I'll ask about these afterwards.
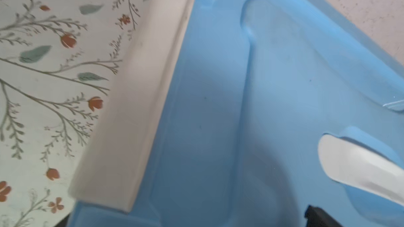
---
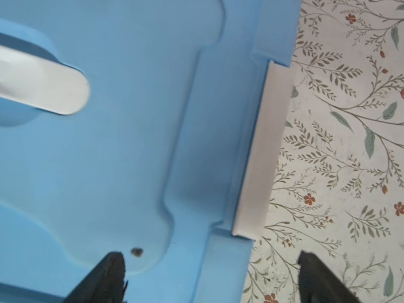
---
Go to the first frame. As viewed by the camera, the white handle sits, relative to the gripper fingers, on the right.
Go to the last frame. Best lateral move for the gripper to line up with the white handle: left.
